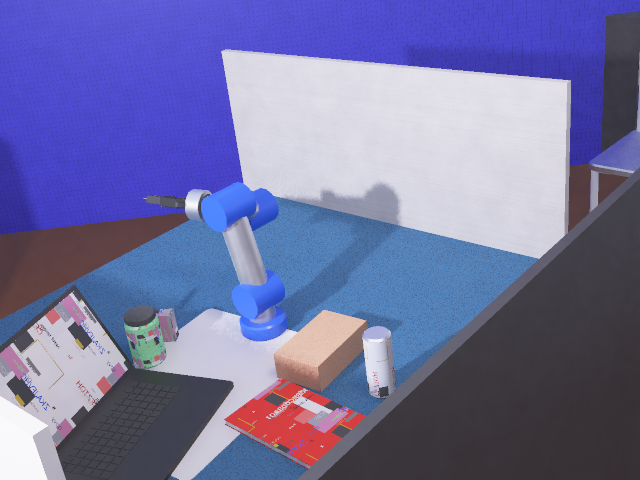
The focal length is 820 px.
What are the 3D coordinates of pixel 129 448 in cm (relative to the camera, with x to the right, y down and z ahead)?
(-34.5, 37.8, 148.5)

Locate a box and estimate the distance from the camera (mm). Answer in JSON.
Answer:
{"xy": [320, 350], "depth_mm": 1613}

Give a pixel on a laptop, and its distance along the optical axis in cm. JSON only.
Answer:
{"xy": [103, 396], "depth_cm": 162.8}

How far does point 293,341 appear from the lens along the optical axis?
165.3 centimetres

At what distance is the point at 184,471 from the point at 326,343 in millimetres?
376

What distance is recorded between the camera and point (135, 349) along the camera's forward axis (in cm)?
171.0

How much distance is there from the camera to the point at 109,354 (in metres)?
1.68

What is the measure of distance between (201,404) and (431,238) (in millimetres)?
816

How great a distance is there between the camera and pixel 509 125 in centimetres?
186.5

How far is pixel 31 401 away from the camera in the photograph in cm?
149.2

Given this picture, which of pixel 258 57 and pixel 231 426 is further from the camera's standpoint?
pixel 258 57

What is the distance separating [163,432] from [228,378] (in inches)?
7.77

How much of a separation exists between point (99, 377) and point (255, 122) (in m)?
1.03

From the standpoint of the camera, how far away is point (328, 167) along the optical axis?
2.30 meters

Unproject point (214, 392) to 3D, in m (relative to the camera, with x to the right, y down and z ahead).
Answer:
(-0.207, 0.299, 1.609)

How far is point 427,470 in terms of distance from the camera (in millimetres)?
1127

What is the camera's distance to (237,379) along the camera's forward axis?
1.66 metres

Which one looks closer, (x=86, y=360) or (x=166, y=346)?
(x=86, y=360)

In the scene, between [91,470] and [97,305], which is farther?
[97,305]
